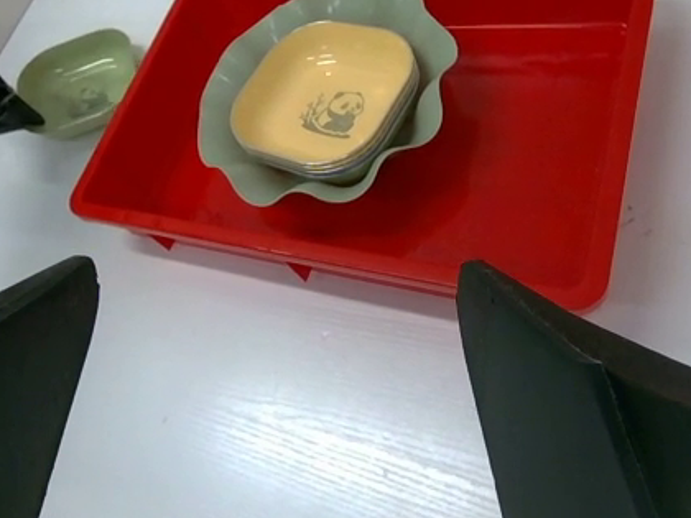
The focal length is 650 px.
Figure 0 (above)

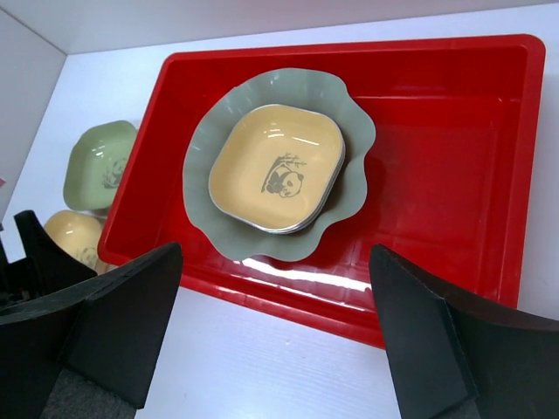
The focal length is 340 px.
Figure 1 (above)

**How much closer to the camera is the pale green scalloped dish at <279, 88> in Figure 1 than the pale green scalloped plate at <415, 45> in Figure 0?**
12.7 cm

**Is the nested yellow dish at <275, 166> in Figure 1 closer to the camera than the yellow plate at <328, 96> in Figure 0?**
yes

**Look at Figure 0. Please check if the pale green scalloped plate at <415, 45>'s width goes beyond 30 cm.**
no

